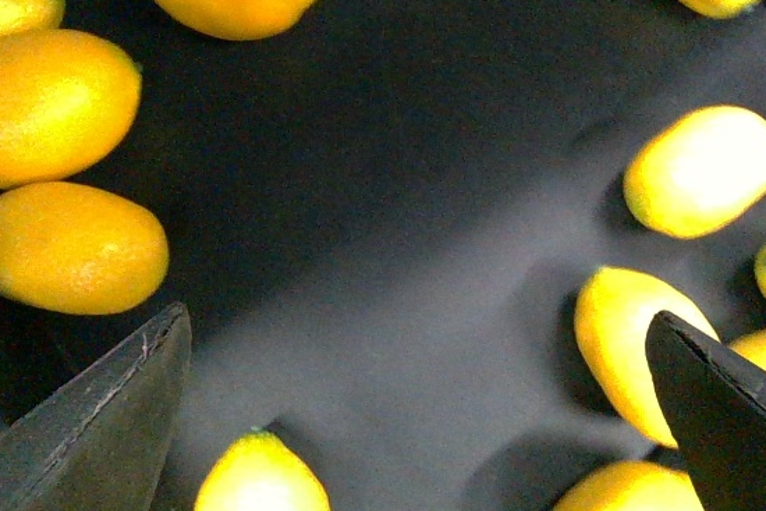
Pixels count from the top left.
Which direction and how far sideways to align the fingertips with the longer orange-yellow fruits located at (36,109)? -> Just about 0.142 meters left.
